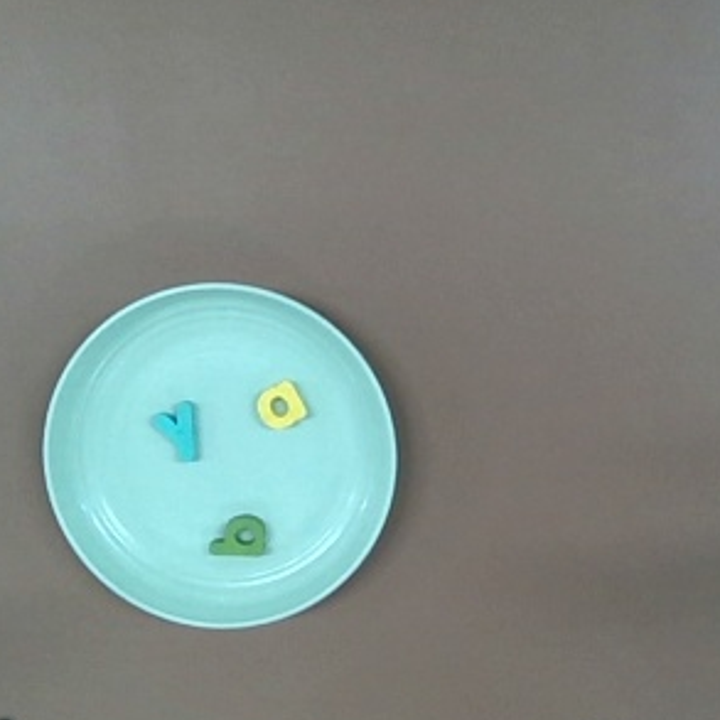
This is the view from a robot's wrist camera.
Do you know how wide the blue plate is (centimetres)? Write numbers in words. Twenty centimetres
